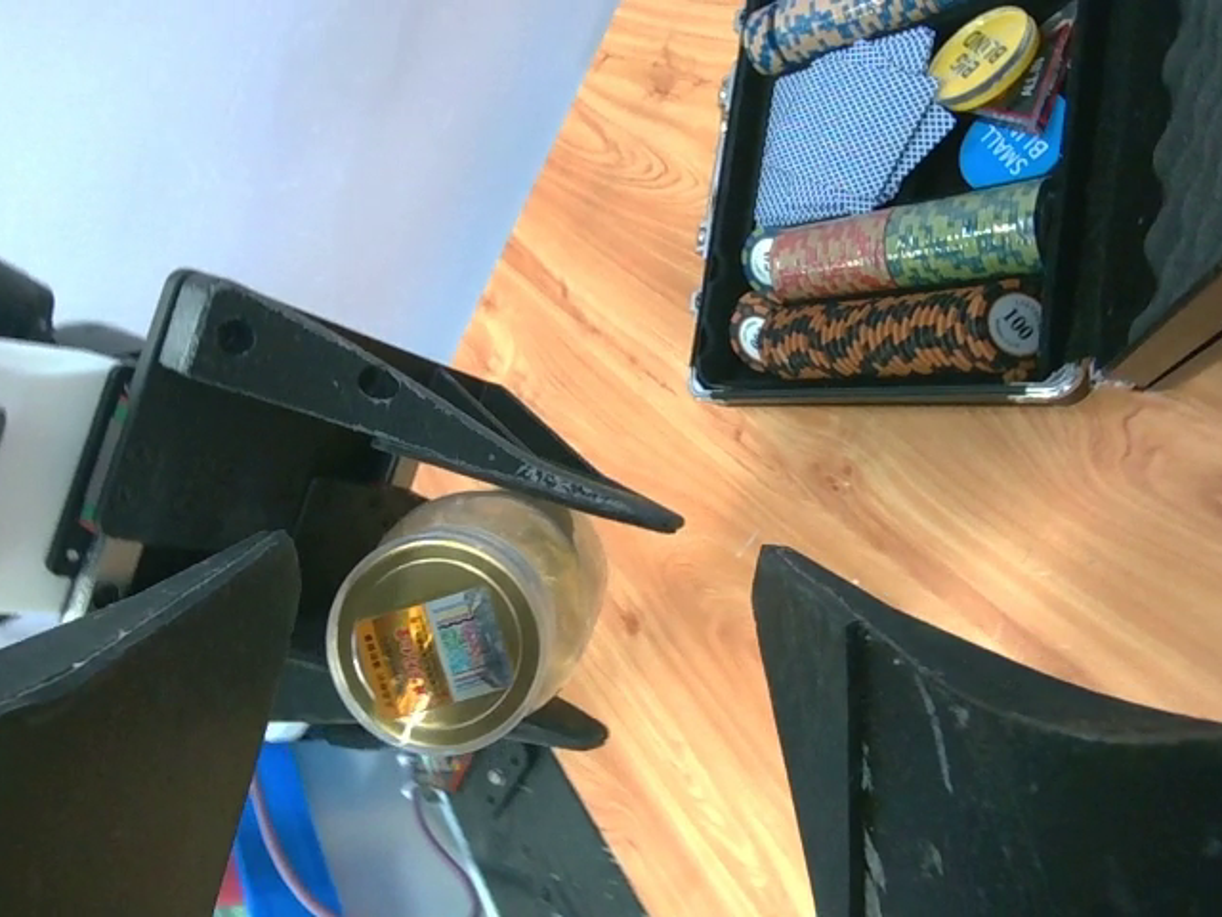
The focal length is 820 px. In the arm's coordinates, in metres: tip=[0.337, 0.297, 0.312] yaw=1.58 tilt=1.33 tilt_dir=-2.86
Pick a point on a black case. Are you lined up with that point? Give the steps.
Black case: pixel (1207, 205)
Where the gripper would land, going straight down: (522, 553)
Error right in the image ≈ 0.087 m
Error up in the image ≈ 0.125 m
Image right, in the arm's axes = (cos(yaw), sin(yaw)) = (cos(1.58), sin(1.58)) = (-0.009, 1.000)
Image up, in the arm's axes = (-sin(yaw), cos(yaw)) = (-1.000, -0.009)
Move = error right × image right + error up × image up = 0.087 × (-0.009, 1.000) + 0.125 × (-1.000, -0.009) = (-0.126, 0.086) m
Target = tip + move = (0.337, 0.297) + (-0.126, 0.086) = (0.211, 0.383) m
Length of the move = √((-0.126)² + 0.086²) = 0.153 m
Lined up (within 0.02 m)? 0.153 ≥ 0.02, so no
